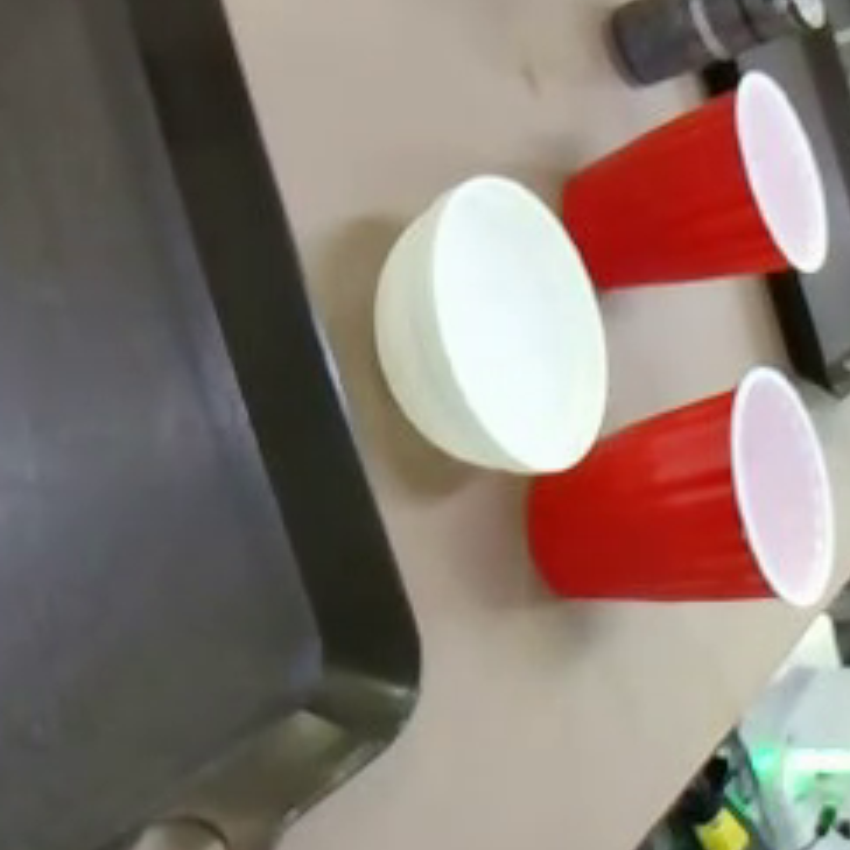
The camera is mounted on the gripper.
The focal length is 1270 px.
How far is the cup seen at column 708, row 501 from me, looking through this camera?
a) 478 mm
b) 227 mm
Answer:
a
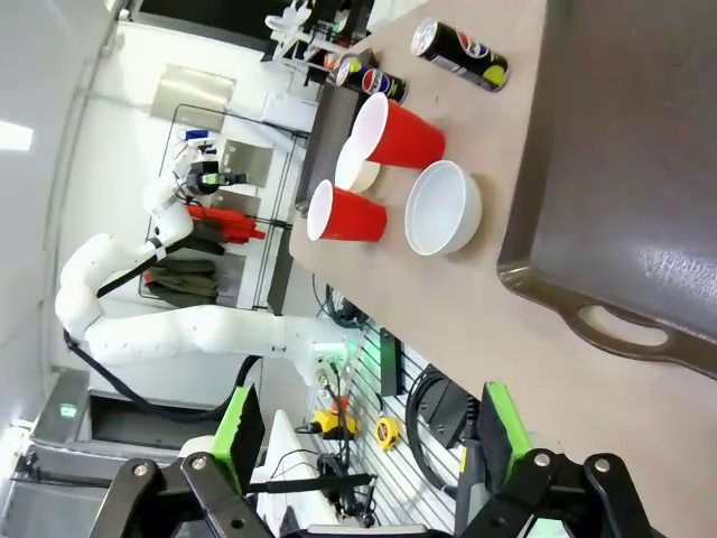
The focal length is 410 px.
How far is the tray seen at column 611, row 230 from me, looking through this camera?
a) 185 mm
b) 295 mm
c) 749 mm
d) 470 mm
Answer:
b
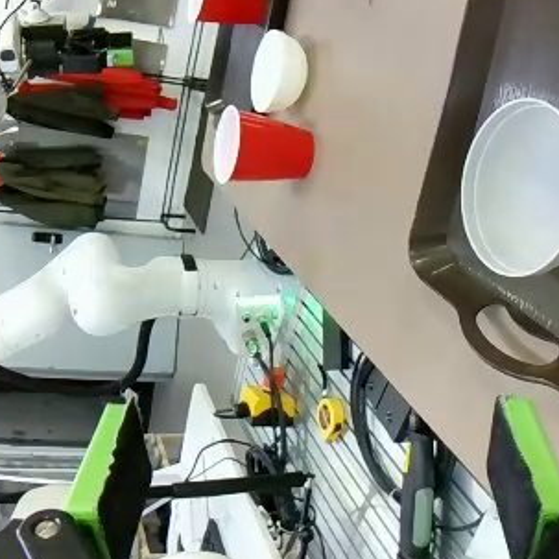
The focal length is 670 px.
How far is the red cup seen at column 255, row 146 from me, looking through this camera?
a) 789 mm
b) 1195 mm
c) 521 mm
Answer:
a
